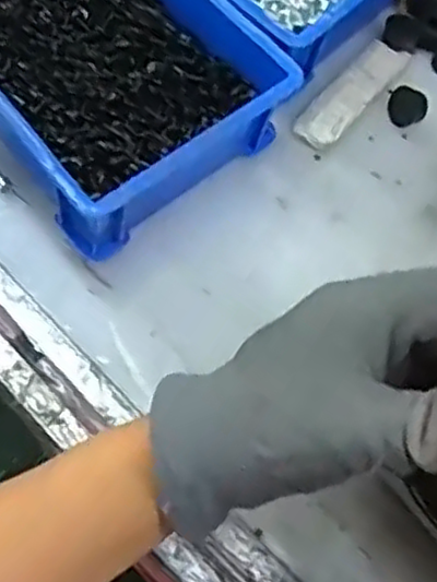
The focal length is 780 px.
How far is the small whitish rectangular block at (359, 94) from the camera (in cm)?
48.7
